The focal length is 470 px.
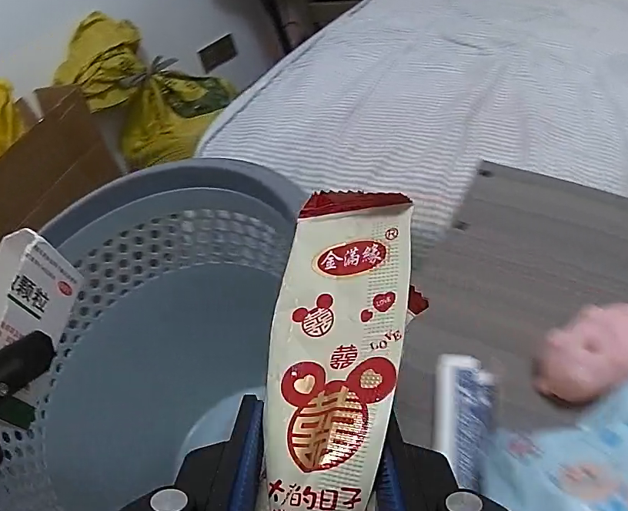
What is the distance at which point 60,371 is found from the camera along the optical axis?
331mm

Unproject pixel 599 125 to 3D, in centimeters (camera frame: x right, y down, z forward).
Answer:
(30.9, -15.0, 43.6)

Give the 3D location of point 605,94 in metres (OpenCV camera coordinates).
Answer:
(0.351, -0.205, 0.475)

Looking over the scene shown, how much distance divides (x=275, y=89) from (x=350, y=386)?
610 millimetres

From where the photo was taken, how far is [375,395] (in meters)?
0.10

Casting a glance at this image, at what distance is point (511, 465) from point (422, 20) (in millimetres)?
745

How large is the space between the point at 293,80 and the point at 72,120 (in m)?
0.56

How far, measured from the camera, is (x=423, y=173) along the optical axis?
0.44 m

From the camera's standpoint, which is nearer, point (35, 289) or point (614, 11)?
point (35, 289)

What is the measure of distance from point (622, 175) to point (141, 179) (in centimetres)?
42.0

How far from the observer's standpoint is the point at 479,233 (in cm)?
25.1

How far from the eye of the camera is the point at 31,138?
0.82 m

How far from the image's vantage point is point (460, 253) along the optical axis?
24.4 cm

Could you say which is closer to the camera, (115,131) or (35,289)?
(35,289)

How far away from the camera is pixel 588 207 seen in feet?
0.80

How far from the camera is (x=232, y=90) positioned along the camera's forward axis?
51.09 inches

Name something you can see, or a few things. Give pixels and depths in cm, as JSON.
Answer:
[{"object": "pale wood-grain tabletop", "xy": [506, 273], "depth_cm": 22.8}, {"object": "glossy cream candy wrapper", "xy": [335, 396], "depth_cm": 10.1}]

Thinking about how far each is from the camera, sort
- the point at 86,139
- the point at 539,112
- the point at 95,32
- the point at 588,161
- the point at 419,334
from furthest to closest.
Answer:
the point at 95,32 → the point at 86,139 → the point at 539,112 → the point at 588,161 → the point at 419,334
